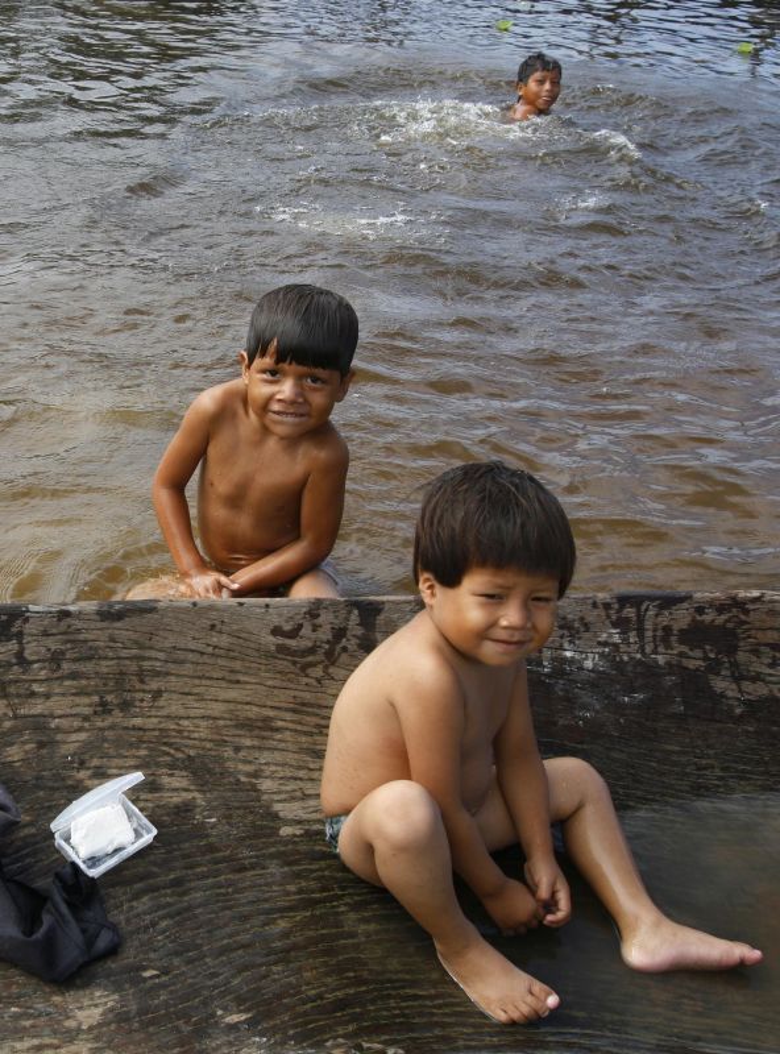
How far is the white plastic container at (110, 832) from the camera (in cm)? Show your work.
Endpoints: (54, 839), (145, 780)
Real span ≈ 21.1 cm
Span in pixels = √((145 − 54)² + (839 − 780)²) = 108 px
Focal length ≈ 1160 px
Depth = focal length × real span ÷ span in pixels = 1160 × 21.1 ÷ 108 = 226.6 cm
